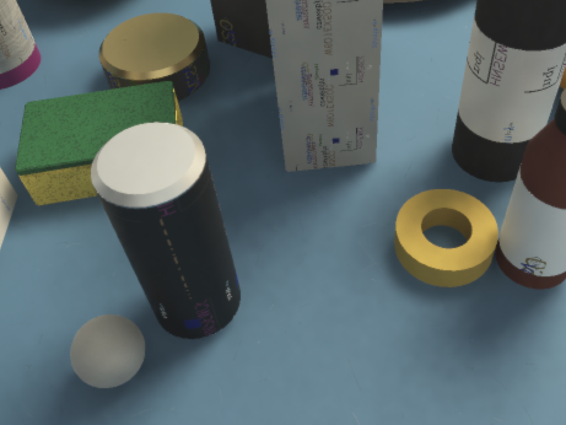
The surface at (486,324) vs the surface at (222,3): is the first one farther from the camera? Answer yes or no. No
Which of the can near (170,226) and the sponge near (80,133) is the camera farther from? The sponge, I'd say.
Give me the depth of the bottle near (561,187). 31.7 cm from the camera.
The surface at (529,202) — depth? 33.9 cm, roughly.
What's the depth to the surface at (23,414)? Its depth is about 37.0 cm.
